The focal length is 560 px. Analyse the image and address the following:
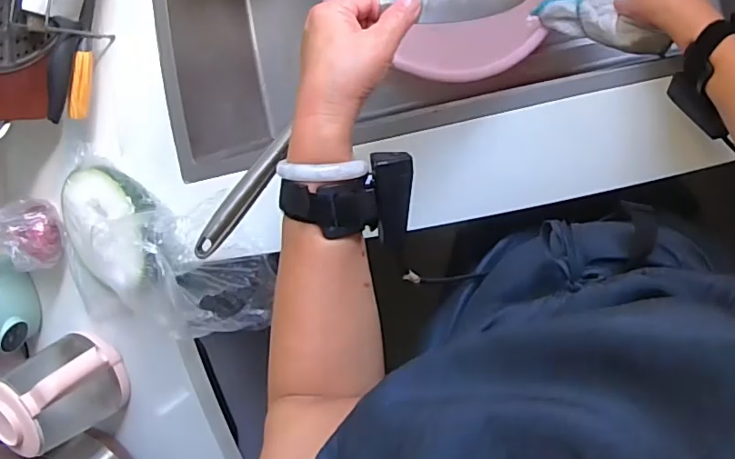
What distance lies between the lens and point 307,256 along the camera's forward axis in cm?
37.9

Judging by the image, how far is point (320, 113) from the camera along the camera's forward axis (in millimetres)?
367

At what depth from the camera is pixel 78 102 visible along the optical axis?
2.096 feet

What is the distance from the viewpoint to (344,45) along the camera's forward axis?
0.364 metres

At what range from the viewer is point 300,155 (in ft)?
1.233

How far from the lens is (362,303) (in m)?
0.402

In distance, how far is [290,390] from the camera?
0.388m

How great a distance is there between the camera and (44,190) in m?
0.773

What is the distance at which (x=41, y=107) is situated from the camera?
1.995ft
